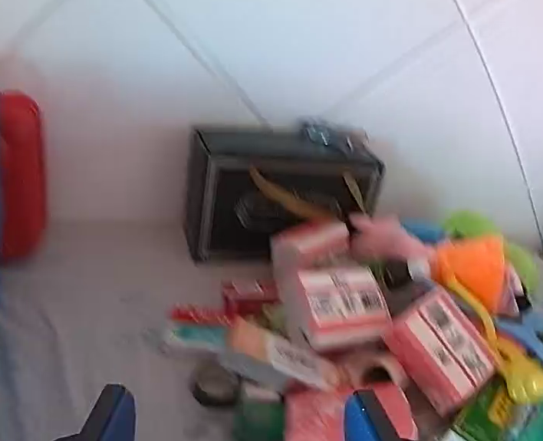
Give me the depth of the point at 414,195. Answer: Looks like 894 mm.
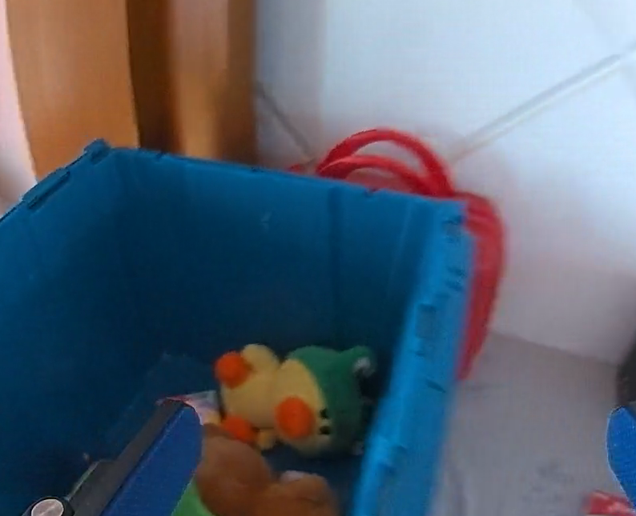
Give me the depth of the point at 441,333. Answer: Looks like 310 mm.
